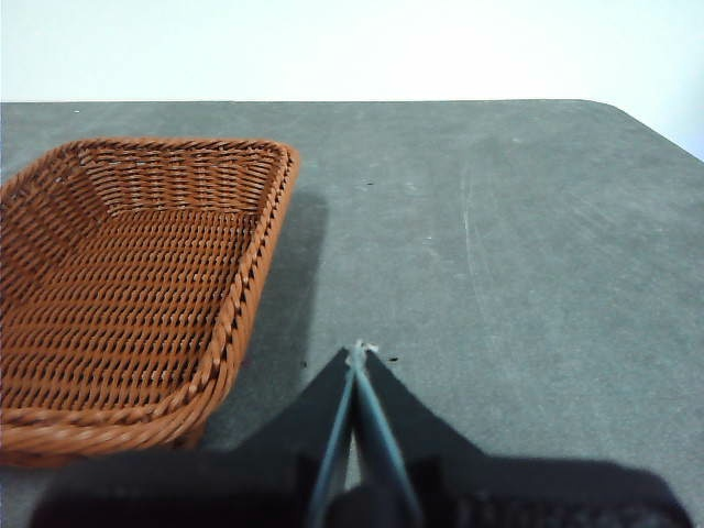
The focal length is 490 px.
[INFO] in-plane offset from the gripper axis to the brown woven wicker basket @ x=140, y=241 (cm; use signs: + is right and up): (-16.9, -5.1)
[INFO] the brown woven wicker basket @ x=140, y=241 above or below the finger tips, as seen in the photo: above
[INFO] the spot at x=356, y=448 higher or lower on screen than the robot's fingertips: lower
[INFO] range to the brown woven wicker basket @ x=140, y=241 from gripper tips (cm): 30.5
